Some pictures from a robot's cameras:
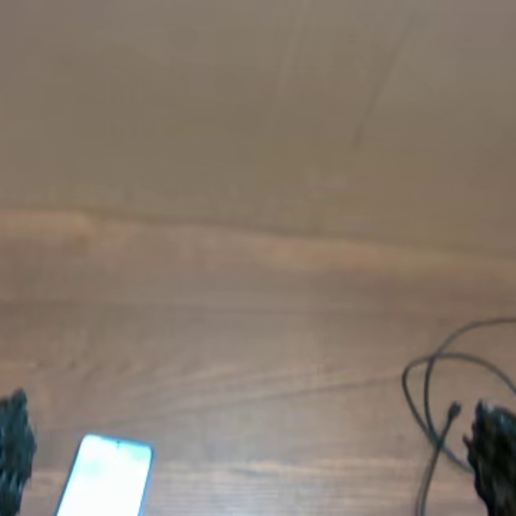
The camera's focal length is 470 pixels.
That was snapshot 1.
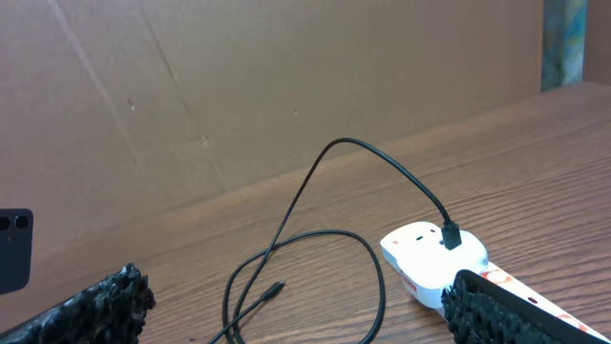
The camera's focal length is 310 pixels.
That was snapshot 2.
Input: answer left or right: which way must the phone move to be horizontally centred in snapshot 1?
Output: Right
